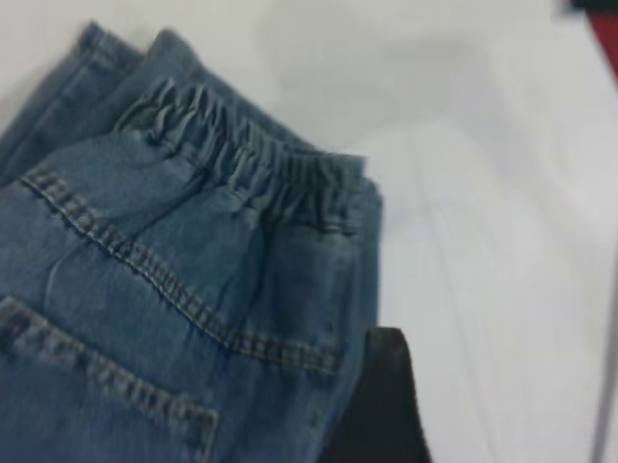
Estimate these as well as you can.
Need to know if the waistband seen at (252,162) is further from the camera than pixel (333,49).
no
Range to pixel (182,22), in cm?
Maybe 42.4 cm.
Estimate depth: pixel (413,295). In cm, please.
Its depth is about 48.1 cm.
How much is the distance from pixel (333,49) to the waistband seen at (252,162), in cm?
It's about 14.7 cm.
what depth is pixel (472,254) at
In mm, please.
Somewhere near 525 mm.
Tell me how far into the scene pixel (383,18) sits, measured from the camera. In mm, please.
It's 528 mm away.
